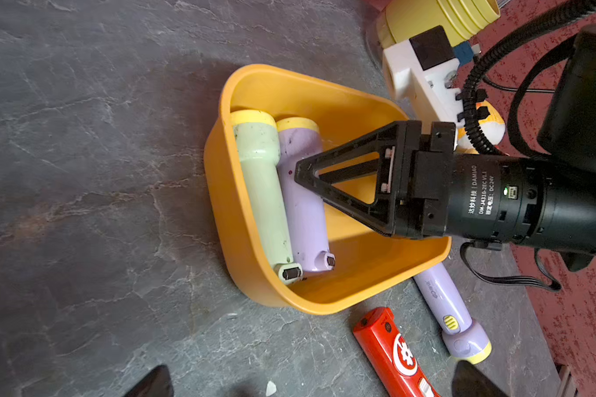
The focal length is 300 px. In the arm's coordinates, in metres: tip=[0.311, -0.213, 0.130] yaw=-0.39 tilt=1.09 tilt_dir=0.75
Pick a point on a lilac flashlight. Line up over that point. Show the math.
Lilac flashlight: at (302, 209)
Spot straight below the gripper: (188, 373)
Gap right in the picture ≈ 0.053 m
Gap up in the picture ≈ 0.105 m
Picture right, in the arm's axes = (cos(yaw), sin(yaw)) = (cos(-0.39), sin(-0.39)) = (0.925, -0.380)
Picture up, in the arm's axes = (-sin(yaw), cos(yaw)) = (0.380, 0.925)
Move = gap right · picture right + gap up · picture up = 0.053 · (0.925, -0.380) + 0.105 · (0.380, 0.925) = (0.089, 0.077) m
Target = tip + move = (0.311, -0.213) + (0.089, 0.077) = (0.400, -0.136) m
Length of the move = √(0.089² + 0.077²) = 0.118 m
Lined up before moving (within 0.02 m)? 0.118 ≥ 0.02, so no
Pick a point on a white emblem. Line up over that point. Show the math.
White emblem: at (405, 369)
Spot straight below the gripper: (188, 373)
Gap right in the picture ≈ 0.170 m
Gap up in the picture ≈ 0.003 m
Picture right, in the arm's axes = (cos(yaw), sin(yaw)) = (cos(-0.39), sin(-0.39)) = (0.925, -0.380)
Picture up, in the arm's axes = (-sin(yaw), cos(yaw)) = (0.380, 0.925)
Move = gap right · picture right + gap up · picture up = 0.170 · (0.925, -0.380) + 0.003 · (0.380, 0.925) = (0.158, -0.062) m
Target = tip + move = (0.311, -0.213) + (0.158, -0.062) = (0.469, -0.275) m
Length of the move = √(0.158² + (-0.062)²) = 0.170 m
Lined up before moving (within 0.02 m)? 0.170 ≥ 0.02, so no
